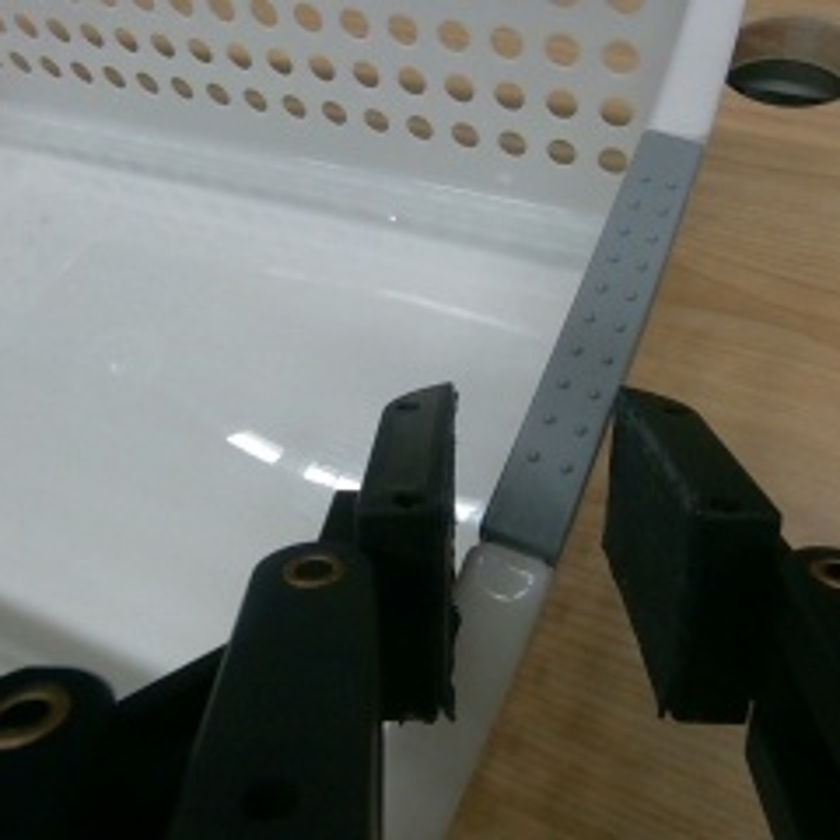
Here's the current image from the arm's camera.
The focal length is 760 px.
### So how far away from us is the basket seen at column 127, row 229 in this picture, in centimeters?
25.6cm

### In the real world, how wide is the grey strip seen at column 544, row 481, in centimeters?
1.1cm

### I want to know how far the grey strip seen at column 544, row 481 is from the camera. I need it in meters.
0.094m

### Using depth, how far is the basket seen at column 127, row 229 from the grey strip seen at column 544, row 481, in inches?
8.5in

